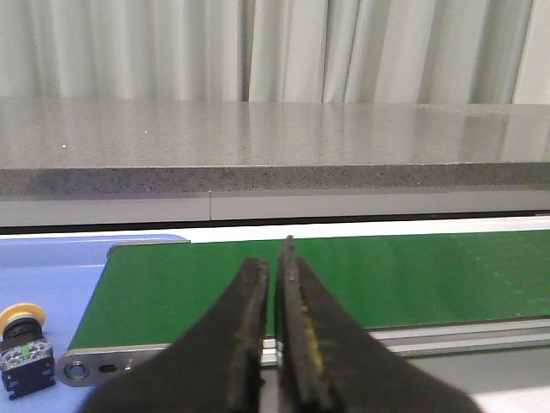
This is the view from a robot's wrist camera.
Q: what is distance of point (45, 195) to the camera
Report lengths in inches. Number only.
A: 23
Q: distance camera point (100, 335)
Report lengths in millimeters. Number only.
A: 299
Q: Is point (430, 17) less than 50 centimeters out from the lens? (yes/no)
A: No.
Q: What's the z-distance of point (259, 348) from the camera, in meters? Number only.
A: 0.09
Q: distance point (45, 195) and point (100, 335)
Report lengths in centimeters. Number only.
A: 35
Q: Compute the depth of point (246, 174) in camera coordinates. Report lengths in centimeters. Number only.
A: 61
